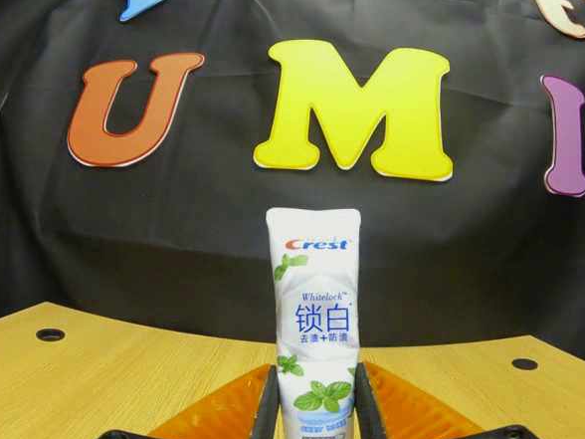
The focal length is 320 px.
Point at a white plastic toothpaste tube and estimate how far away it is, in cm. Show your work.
Pixel: (314, 337)
Endpoints: (276, 349), (358, 350)
Size in pixels = sqrt((358 - 276)^2 + (350 - 349)^2) = 82 px
Real size ≈ 3.4 cm
Distance from the camera = focal length * real size / size in pixels = 320 * 3.4 / 82 = 13.3 cm
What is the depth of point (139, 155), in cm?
48.0
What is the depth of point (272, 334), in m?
0.506
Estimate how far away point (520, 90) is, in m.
0.506
